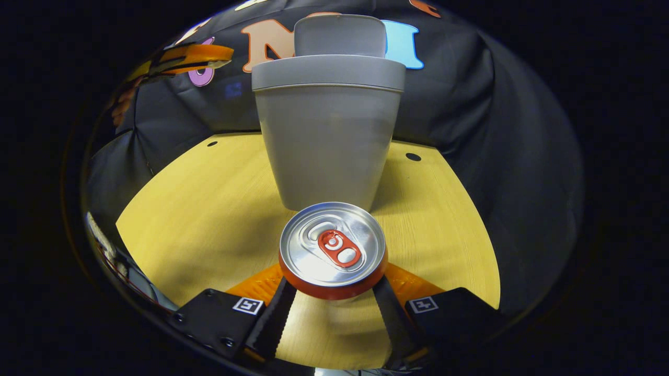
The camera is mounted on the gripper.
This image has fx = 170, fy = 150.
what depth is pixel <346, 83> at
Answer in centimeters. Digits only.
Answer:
14.5
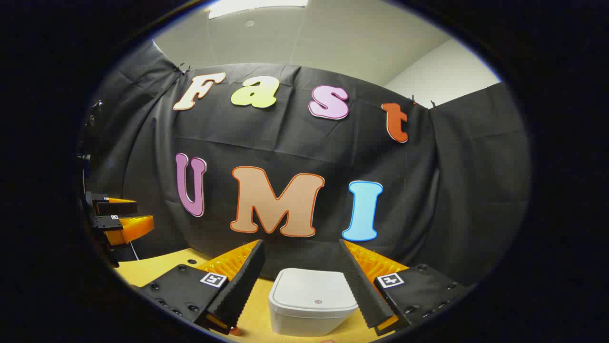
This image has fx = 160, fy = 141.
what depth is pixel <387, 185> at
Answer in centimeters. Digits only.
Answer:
61.6
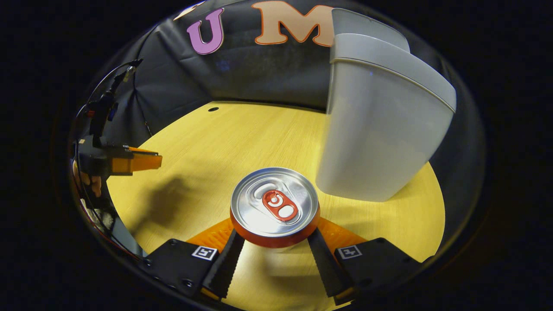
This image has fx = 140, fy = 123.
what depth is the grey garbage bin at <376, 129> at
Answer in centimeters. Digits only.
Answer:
13.1
